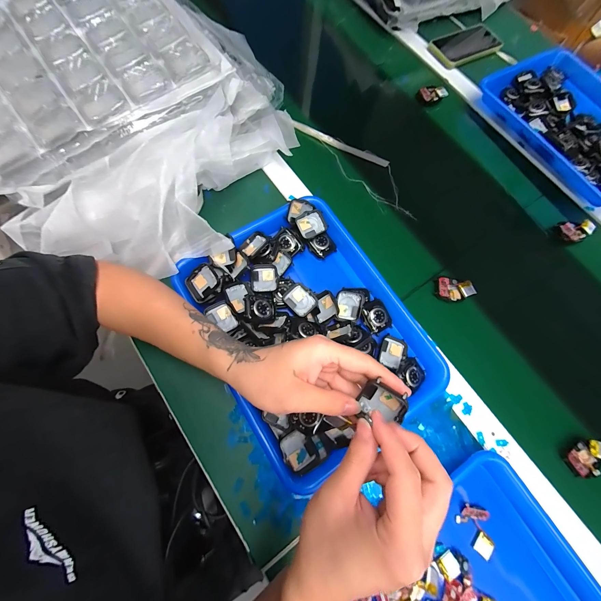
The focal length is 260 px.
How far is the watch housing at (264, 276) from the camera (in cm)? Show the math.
Opposite edges: (264, 264), (264, 292)
Actual size ≈ 4.0 cm
Size in pixels = 292 − 264 = 28 px
Depth = focal length × actual size ÷ size in pixels = 260 × 4.0 ÷ 28 = 37.1 cm
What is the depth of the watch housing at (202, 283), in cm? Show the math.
Opposite edges: (190, 294), (219, 270)
Actual size ≈ 5.0 cm
Size in pixels = √((219 − 190)² + (294 − 270)²) = 38 px
Depth = focal length × actual size ÷ size in pixels = 260 × 5.0 ÷ 38 = 34.2 cm
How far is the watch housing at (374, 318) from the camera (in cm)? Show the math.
Opposite edges: (366, 302), (383, 330)
Actual size ≈ 4.6 cm
Size in pixels = √((383 − 366)² + (330 − 302)²) = 33 px
Depth = focal length × actual size ÷ size in pixels = 260 × 4.6 ÷ 33 = 36.2 cm
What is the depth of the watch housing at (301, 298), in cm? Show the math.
Opposite edges: (289, 288), (312, 310)
Actual size ≈ 4.5 cm
Size in pixels = √((312 − 289)² + (310 − 288)²) = 32 px
Depth = focal length × actual size ÷ size in pixels = 260 × 4.5 ÷ 32 = 36.6 cm
